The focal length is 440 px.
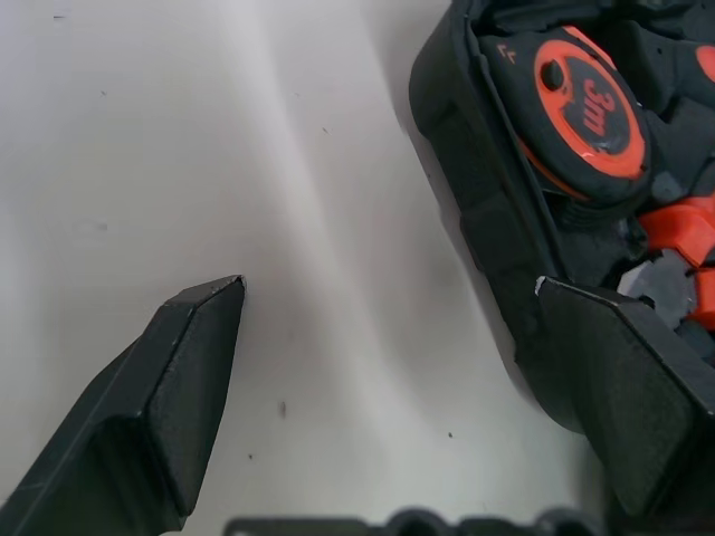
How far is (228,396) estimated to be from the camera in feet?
0.312

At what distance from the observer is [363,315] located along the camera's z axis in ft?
0.371

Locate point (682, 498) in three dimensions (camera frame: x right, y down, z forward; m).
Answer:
(0.046, 0.032, 0.061)

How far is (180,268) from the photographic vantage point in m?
0.097

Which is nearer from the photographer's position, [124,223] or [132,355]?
[132,355]

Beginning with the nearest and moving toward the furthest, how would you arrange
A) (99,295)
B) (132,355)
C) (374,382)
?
(132,355) → (99,295) → (374,382)

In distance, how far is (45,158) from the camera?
0.090 metres

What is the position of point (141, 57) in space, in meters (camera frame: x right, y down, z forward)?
(-0.050, -0.050, 0.102)

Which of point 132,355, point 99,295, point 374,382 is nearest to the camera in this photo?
point 132,355

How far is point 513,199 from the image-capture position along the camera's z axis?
0.336 ft

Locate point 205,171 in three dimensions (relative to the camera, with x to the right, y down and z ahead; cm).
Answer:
(-3.5, -2.3, 10.3)

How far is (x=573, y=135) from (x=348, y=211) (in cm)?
6.0

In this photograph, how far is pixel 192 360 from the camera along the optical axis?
71mm

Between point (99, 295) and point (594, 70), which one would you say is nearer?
point (99, 295)

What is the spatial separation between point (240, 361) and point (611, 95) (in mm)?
121

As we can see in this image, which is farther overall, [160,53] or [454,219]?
[454,219]

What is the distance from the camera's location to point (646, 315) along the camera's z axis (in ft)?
0.241

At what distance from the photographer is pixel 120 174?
0.096 m

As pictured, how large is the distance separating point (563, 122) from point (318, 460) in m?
0.101

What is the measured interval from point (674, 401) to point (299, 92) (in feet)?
0.346

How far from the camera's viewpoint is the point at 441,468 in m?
0.114

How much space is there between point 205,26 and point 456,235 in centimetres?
8.7

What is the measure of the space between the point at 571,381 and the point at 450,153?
63mm
